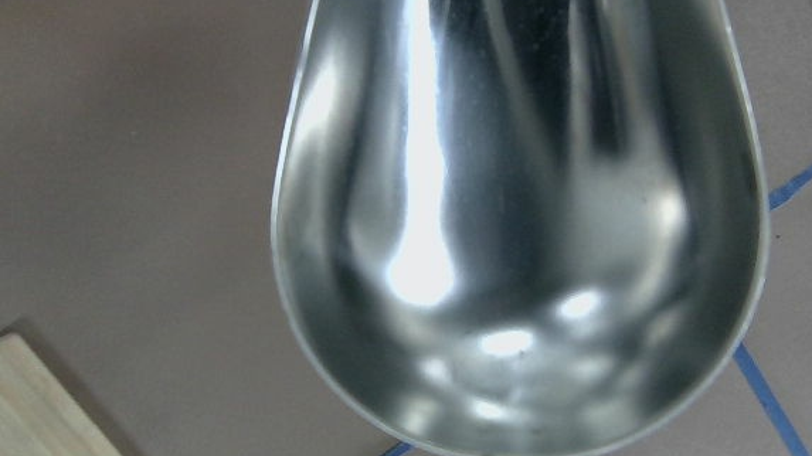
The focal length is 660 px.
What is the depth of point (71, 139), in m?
0.35
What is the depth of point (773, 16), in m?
0.38
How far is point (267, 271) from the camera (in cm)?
37.1
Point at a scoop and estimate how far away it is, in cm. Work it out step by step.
Location: (520, 224)
Opposite edges: (274, 256), (764, 256)
Size in pixels = 764 − 274 = 490 px
Actual size ≈ 12.9 cm
Distance from the camera = focal length × actual size / size in pixels = 660 × 12.9 / 490 = 17.4 cm
